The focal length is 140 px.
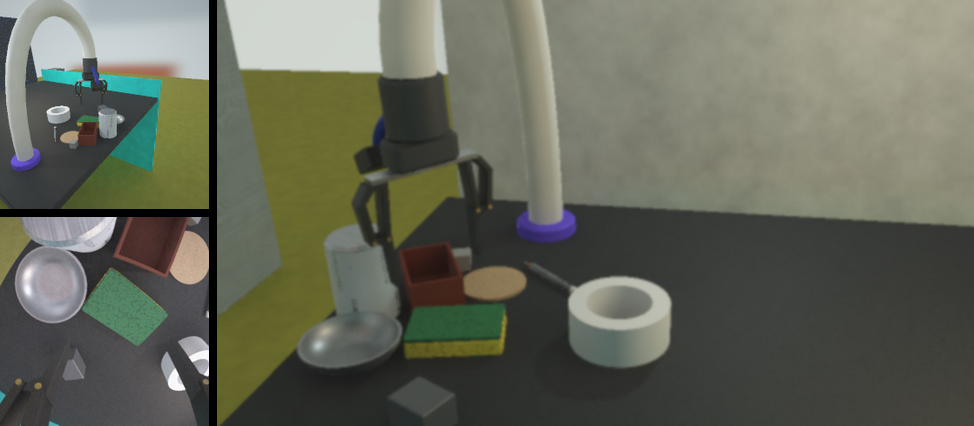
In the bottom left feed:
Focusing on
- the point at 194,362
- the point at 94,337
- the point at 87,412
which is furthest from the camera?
the point at 87,412

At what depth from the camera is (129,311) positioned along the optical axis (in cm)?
18.5

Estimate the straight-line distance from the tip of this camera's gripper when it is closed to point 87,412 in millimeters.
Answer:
372

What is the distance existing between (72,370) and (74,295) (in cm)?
13.0

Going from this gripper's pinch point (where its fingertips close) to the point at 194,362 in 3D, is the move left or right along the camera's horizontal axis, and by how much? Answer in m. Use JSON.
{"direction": "right", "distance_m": 0.198}

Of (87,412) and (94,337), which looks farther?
(87,412)

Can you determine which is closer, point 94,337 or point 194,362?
point 94,337

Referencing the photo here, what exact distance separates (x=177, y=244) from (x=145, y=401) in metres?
0.387

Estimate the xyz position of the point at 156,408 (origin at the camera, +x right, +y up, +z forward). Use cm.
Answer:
(17.1, -28.9, 36.3)

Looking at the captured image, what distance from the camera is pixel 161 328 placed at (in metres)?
0.225

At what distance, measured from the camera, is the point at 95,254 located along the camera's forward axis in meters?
0.174

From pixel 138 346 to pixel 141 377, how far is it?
0.092 meters

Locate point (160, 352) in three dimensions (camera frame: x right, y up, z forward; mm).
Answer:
(111, -63, 250)

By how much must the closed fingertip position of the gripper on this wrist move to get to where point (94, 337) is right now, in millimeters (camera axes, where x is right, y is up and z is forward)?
(-32, -7, 116)

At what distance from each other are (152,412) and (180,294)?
0.407 meters

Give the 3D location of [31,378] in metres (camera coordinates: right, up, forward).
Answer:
(-0.192, -0.147, 0.297)

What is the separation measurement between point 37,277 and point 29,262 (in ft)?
0.092

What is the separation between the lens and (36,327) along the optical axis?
22.8 cm

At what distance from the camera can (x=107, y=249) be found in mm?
171

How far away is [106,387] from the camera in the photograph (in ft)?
0.985

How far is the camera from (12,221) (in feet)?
2.060

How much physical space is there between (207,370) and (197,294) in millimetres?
161

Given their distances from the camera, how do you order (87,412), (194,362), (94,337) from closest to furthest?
(94,337), (194,362), (87,412)

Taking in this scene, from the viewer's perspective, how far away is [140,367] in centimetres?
26.8

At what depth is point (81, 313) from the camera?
21.5cm
